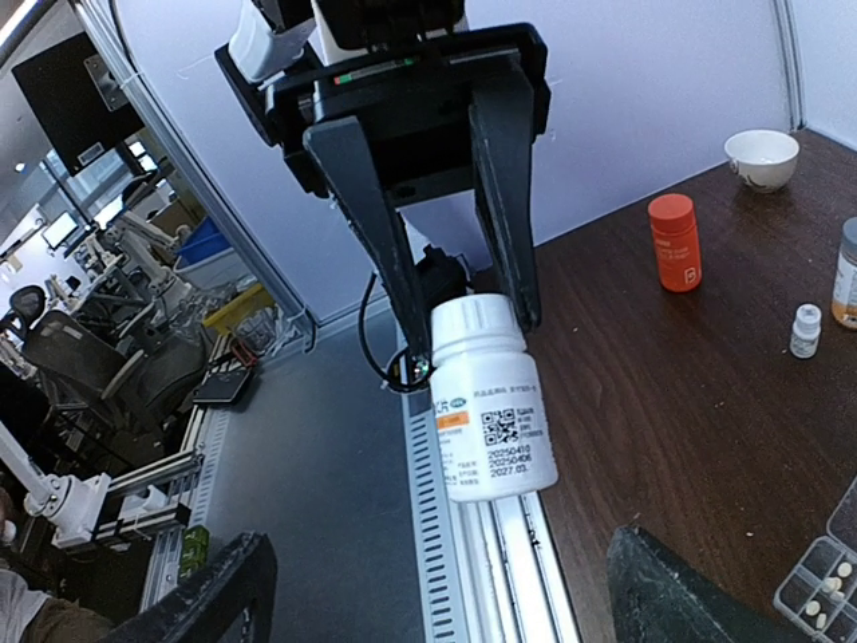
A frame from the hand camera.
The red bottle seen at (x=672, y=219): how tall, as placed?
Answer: ~10.8 centimeters
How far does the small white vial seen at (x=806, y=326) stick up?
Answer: ~5.1 centimeters
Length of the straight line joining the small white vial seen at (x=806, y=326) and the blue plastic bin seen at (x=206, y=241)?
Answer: ~99.1 centimeters
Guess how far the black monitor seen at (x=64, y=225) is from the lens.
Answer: ~299.3 centimeters
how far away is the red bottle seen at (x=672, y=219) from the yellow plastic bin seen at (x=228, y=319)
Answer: ~82.9 centimeters
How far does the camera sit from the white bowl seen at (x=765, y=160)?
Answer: ~52.9 centimeters
